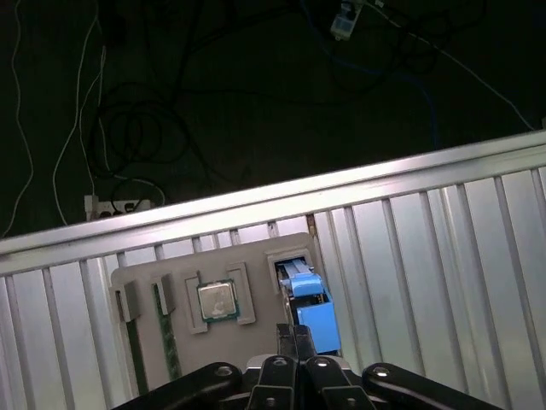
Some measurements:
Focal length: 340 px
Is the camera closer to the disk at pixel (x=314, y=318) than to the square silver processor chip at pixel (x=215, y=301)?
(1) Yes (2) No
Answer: (1) Yes
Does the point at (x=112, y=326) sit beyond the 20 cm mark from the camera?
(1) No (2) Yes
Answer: (2) Yes
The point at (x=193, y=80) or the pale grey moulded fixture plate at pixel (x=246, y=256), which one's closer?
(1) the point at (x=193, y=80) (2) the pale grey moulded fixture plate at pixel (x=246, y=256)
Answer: (2) the pale grey moulded fixture plate at pixel (x=246, y=256)
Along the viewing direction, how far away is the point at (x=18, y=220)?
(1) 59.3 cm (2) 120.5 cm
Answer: (2) 120.5 cm
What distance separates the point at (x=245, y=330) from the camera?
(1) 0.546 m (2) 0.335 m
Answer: (2) 0.335 m
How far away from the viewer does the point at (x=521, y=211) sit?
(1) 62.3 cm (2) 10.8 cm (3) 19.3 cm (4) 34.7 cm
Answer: (4) 34.7 cm
